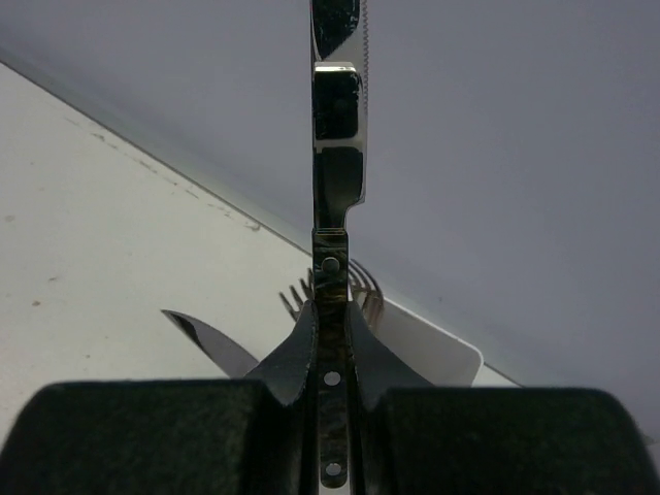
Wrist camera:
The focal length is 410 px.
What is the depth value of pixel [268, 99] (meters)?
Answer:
0.408
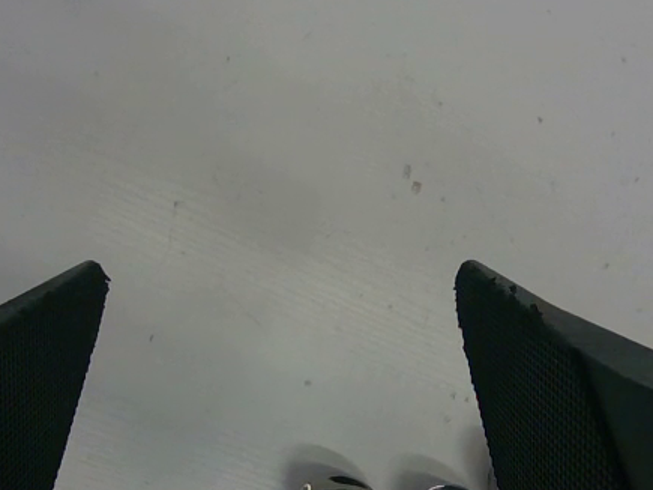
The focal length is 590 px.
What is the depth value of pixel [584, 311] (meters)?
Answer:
0.372
